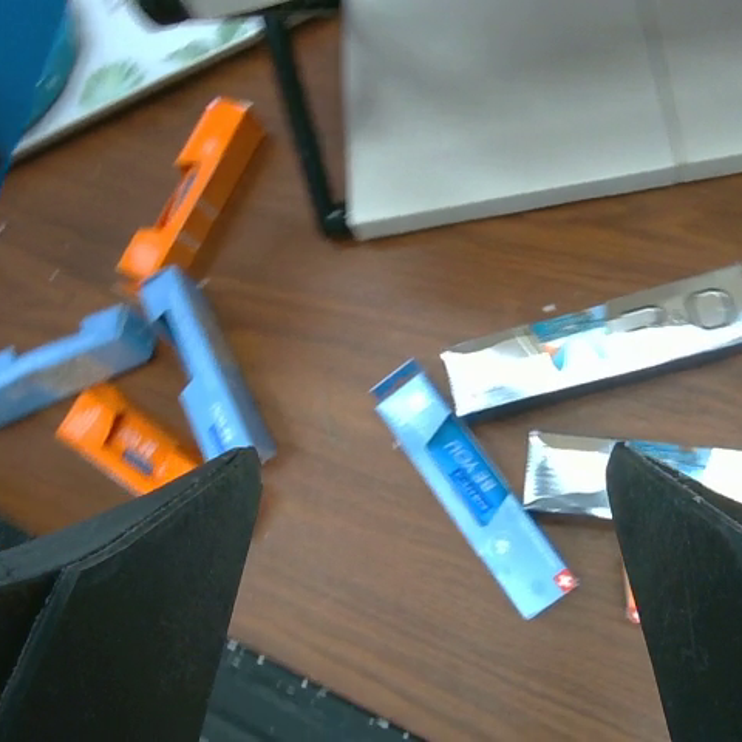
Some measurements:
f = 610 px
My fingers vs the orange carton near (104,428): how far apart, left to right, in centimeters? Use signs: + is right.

-24.2

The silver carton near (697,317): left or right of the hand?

right

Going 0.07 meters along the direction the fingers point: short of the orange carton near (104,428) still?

Yes.

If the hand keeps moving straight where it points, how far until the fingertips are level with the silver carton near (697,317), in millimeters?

174

